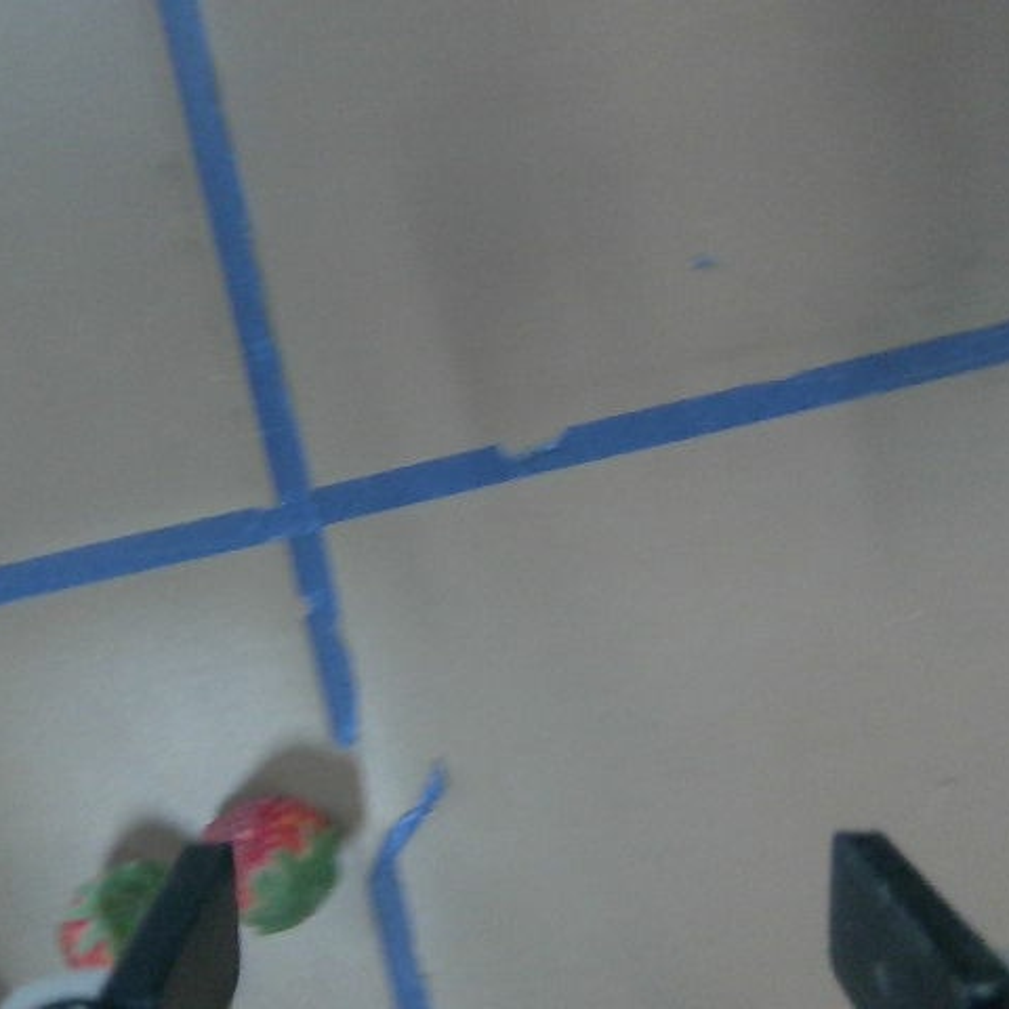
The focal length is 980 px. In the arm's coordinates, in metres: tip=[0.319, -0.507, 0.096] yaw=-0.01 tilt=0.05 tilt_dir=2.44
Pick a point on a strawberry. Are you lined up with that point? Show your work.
Strawberry: at (284, 841)
Going straight down, the gripper lands at: (517, 701)
Error right in the image ≈ -0.057 m
Error up in the image ≈ -0.027 m
Image right, in the arm's axes = (cos(yaw), sin(yaw)) = (cos(-0.01), sin(-0.01)) = (1.000, -0.010)
Image up, in the arm's axes = (-sin(yaw), cos(yaw)) = (0.010, 1.000)
Move = error right * image right + error up * image up = -0.057 * (1.000, -0.010) + (-0.027) * (0.010, 1.000) = (-0.057, -0.026) m
Goal = tip + move = (0.319, -0.507) + (-0.057, -0.026) = (0.262, -0.533) m
Distance to move = sqrt((-0.057)^2 + (-0.026)^2) = 0.063 m
Lined up (within 0.02 m)? 0.063 >= 0.02, so no
